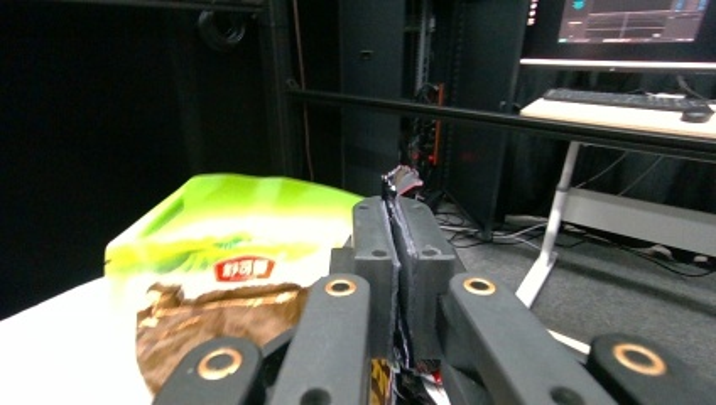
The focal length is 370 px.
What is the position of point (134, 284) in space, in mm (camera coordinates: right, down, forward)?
(-124, 46, 203)

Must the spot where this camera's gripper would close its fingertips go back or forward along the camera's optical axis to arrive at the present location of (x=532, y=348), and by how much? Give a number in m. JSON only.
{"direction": "back", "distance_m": 0.058}

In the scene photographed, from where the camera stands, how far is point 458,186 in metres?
1.927

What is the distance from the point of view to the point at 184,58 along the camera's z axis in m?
1.138

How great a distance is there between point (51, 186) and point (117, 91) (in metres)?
0.298

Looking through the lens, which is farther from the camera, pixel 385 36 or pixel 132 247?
pixel 385 36

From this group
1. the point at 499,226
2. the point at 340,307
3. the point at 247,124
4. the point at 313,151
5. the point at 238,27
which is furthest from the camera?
the point at 499,226

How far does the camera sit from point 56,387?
1.020 ft

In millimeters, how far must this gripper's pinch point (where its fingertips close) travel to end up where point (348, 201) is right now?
146

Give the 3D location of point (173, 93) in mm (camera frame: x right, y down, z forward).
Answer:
(-568, -336, 1128)

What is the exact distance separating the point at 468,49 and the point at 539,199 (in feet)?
2.858

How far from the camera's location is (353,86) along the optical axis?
1.521 metres

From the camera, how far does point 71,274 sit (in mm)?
1003

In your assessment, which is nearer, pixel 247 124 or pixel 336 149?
pixel 247 124

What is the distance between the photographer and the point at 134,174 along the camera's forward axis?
3.565ft

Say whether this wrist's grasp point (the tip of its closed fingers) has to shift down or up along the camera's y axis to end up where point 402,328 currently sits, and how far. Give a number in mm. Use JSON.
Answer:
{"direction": "down", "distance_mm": 22}

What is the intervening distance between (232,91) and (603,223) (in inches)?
59.31

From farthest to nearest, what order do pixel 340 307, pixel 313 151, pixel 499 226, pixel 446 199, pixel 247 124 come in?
pixel 446 199, pixel 499 226, pixel 313 151, pixel 247 124, pixel 340 307

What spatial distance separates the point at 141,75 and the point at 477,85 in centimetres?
127.7

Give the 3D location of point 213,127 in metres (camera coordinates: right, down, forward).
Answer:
(-0.499, -0.261, 1.274)

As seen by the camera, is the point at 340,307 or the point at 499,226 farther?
the point at 499,226

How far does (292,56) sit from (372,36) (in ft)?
1.045

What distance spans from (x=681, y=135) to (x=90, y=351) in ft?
3.629

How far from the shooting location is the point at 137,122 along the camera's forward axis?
1.063m

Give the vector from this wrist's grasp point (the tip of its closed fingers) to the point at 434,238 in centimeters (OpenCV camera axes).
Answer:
(0.9, 0.2, -2.6)

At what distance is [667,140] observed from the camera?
31.18 inches

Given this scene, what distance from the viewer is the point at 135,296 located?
20.5 cm
